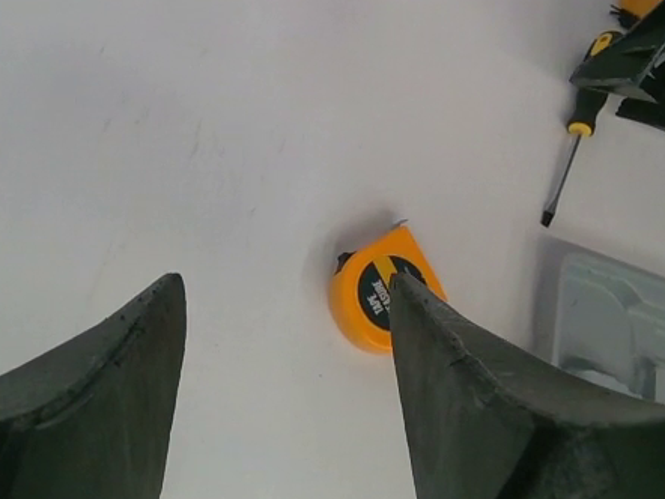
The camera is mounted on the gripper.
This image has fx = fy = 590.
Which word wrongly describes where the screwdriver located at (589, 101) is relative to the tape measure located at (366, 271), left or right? left
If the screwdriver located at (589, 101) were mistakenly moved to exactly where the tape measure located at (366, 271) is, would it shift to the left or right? left
